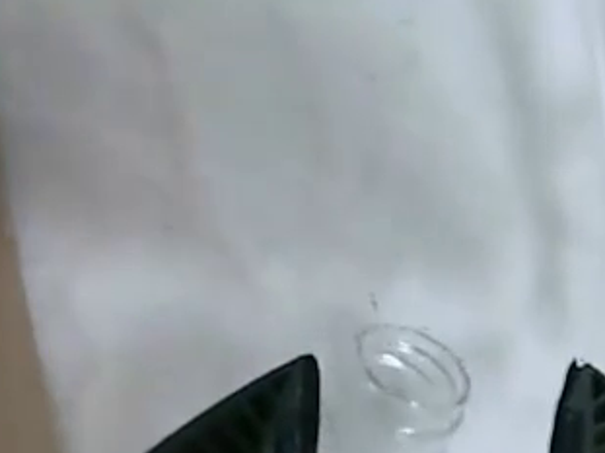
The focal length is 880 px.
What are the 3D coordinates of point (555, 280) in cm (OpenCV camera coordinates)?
(3.9, 0.8, 13.5)

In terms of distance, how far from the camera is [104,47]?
12.2 centimetres

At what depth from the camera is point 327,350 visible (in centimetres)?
14.7

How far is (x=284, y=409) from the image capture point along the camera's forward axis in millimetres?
125

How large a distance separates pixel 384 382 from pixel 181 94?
2.34 inches

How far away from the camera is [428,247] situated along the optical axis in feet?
0.441

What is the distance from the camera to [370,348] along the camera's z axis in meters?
0.146

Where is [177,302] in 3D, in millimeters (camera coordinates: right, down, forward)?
(-20, 12, 145)

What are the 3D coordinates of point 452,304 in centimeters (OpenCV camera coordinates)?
(2.4, 1.2, 14.0)

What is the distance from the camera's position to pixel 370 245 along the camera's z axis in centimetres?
13.6

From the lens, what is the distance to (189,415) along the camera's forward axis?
15.6 cm

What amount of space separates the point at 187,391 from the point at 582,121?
0.080 meters

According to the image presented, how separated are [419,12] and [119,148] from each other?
4.7 centimetres

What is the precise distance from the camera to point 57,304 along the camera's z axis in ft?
0.482

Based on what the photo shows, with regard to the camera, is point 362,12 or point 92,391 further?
point 92,391

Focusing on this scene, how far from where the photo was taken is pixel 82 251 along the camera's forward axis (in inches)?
5.53

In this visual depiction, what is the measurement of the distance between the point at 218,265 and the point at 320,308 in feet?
0.058

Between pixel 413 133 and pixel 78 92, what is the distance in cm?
4.7

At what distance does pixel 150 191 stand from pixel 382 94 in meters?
0.038
